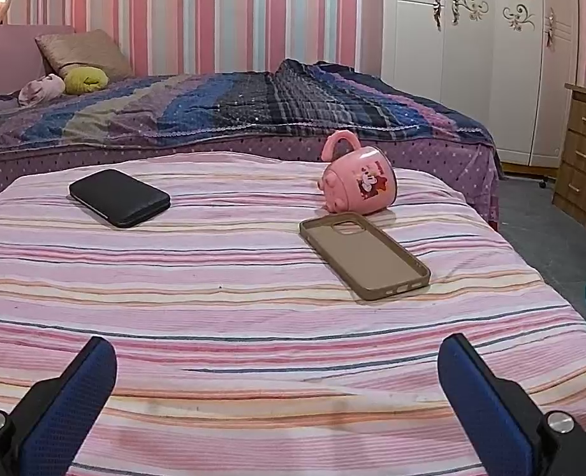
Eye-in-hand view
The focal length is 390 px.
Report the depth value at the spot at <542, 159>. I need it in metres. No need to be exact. Roughly 2.44 m from the viewpoint.
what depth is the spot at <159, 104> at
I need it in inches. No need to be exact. About 44 in from the camera.
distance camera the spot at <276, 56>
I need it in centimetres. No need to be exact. Looks like 269 cm.
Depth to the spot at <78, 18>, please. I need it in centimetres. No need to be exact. It's 242 cm away.
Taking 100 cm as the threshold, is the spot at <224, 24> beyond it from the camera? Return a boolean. true
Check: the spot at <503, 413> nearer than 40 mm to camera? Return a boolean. false
